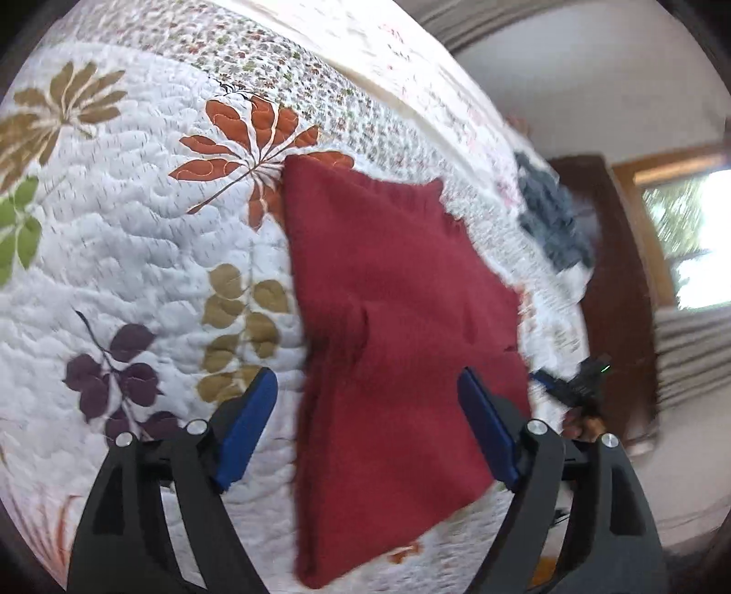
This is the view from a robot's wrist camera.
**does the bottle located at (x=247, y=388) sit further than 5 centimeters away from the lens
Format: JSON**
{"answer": null}

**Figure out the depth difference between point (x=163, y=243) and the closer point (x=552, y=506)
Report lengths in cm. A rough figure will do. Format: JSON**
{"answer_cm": 8}

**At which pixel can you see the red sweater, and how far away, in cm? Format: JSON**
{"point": [393, 320], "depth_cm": 23}

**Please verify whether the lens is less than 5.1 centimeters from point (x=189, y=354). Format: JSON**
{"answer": false}

